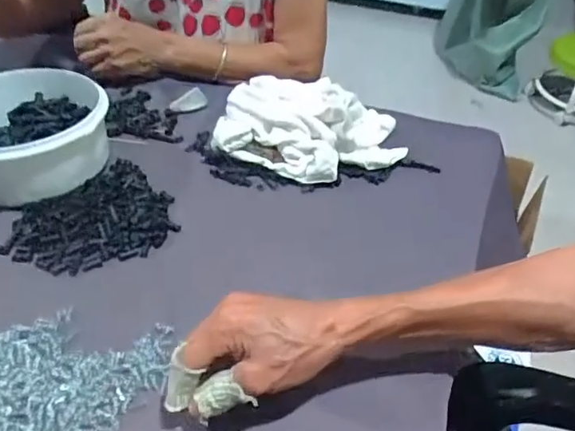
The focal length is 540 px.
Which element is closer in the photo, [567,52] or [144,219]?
[144,219]

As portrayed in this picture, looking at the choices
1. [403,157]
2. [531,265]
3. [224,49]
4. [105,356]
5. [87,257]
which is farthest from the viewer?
[224,49]

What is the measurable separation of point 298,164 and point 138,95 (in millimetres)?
260

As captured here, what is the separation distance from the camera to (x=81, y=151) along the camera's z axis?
0.56 metres

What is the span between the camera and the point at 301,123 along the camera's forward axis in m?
0.58

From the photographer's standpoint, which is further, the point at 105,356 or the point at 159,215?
the point at 159,215

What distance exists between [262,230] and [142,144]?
18.3cm

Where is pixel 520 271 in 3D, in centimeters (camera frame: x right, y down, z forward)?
(16.1, 3.9, 36.6)

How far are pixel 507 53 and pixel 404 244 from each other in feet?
4.09

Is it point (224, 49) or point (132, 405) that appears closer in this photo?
point (132, 405)

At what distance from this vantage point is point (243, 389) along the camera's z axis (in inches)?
13.65

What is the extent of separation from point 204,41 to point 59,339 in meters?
0.45

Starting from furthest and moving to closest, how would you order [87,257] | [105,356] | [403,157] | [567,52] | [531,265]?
[567,52], [403,157], [87,257], [105,356], [531,265]

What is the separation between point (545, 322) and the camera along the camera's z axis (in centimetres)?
35.7

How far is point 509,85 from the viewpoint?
5.737 ft

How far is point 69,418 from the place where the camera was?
1.274 ft

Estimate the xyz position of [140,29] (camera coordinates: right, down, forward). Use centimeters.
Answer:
(-18.5, -23.6, 69.2)

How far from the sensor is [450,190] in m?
0.68

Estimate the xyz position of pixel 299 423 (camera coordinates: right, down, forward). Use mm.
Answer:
(9, 146, 389)

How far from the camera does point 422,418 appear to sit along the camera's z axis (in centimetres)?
38.7

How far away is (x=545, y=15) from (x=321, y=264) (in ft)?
4.78

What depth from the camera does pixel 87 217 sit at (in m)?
0.53

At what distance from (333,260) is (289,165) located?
0.20 metres
